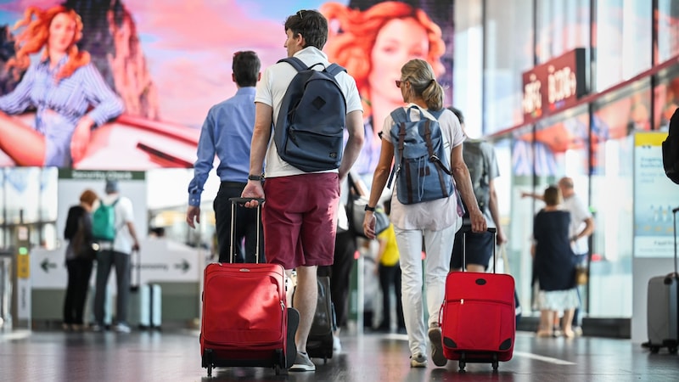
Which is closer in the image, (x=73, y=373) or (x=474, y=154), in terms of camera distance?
(x=73, y=373)

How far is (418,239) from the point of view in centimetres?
674

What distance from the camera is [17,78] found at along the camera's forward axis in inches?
817

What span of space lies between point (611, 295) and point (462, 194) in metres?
7.97

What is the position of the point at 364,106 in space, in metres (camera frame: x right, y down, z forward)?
(0.41, -1.38, 20.91)

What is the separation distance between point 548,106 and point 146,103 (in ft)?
23.3

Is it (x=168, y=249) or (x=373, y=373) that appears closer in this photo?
(x=373, y=373)

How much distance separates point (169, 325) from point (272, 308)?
39.5 feet

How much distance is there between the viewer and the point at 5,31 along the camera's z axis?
820 inches

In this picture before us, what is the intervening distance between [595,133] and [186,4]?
858 cm

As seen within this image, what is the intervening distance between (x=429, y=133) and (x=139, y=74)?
14.7m

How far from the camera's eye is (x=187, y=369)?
257 inches

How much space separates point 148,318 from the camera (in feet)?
51.8

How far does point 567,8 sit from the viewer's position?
56.1 ft

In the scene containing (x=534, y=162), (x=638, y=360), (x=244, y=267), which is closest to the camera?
(x=244, y=267)

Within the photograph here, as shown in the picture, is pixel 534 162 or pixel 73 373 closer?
pixel 73 373

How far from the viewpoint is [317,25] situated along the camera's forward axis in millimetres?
6121

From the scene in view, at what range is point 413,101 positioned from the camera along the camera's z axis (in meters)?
6.91

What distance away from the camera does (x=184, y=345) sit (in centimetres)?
991

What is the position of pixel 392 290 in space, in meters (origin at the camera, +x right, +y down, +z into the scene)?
(0.77, 1.45, 18.62)

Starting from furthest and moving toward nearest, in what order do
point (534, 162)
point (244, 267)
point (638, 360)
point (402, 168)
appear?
point (534, 162) > point (638, 360) > point (402, 168) > point (244, 267)

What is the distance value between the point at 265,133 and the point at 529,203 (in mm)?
12598

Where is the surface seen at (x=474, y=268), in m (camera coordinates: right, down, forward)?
(0.86, 0.50, 8.18)
